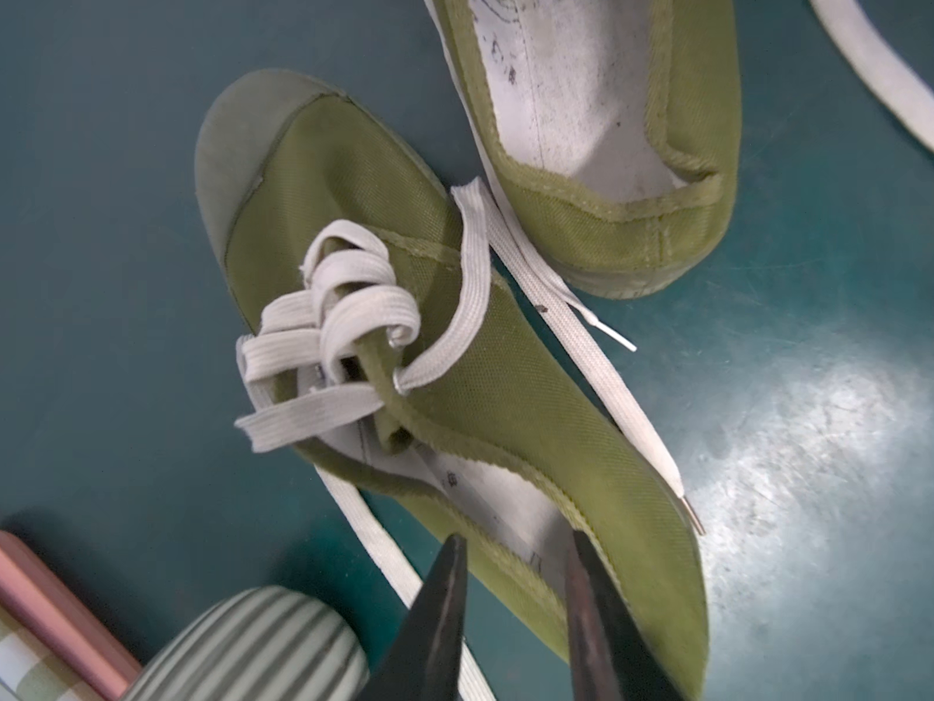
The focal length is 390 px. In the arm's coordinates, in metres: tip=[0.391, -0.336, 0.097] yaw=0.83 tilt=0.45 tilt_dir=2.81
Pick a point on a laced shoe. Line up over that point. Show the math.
Laced shoe: pixel (355, 201)
Where the gripper would land: (537, 491)
Offset right in the image ≈ -0.065 m
Offset up in the image ≈ 0.095 m
Image right, in the arm's axes = (cos(yaw), sin(yaw)) = (cos(0.83), sin(0.83)) = (0.675, 0.738)
Image up, in the arm's axes = (-sin(yaw), cos(yaw)) = (-0.738, 0.675)
Move = offset right × image right + offset up × image up = -0.065 × (0.675, 0.738) + 0.095 × (-0.738, 0.675) = (-0.114, 0.016) m
Target = tip + move = (0.391, -0.336) + (-0.114, 0.016) = (0.277, -0.320) m
Length of the move = √((-0.114)² + 0.016²) = 0.115 m
Lined up before moving (within 0.02 m)? 0.115 ≥ 0.02, so no
